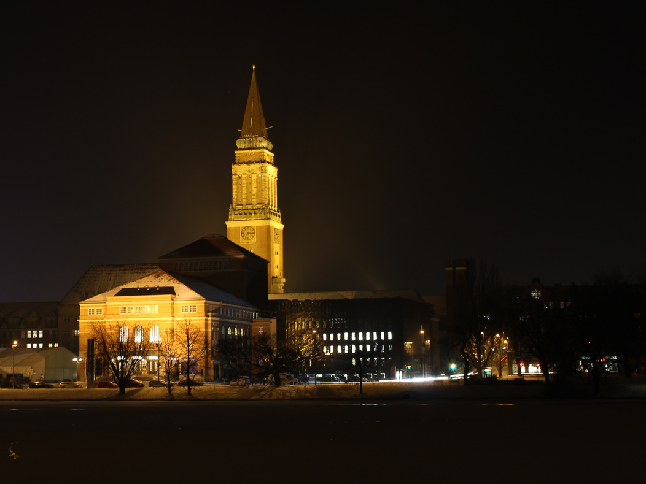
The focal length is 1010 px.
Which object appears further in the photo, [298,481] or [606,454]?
[606,454]

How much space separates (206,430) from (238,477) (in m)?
19.0

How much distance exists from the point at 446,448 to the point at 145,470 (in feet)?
35.8

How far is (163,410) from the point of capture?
67792 millimetres

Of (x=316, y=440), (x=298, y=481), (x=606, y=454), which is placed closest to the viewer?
(x=298, y=481)

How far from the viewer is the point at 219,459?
29.7 m

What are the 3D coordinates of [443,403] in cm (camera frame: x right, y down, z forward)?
(878, 1186, 7506)

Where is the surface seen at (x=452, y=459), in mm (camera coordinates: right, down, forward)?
(3690, 6216, 29214)

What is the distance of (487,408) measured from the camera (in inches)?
2560

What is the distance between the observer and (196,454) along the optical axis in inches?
1235

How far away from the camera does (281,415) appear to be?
5761cm

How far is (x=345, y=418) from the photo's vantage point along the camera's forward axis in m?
54.3

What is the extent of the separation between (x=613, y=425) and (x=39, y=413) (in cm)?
3553

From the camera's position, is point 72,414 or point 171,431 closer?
point 171,431

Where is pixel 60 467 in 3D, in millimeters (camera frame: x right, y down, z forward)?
(-7267, 6244, 27882)

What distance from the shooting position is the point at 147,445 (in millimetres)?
35279

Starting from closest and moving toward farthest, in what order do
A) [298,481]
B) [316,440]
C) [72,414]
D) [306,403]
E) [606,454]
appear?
[298,481], [606,454], [316,440], [72,414], [306,403]

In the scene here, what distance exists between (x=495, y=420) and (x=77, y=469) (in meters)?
27.3

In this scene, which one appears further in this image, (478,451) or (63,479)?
(478,451)

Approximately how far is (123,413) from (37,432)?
62.4ft

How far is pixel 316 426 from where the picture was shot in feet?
154

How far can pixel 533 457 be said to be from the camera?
29.9 m

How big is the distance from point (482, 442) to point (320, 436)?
7.00 m
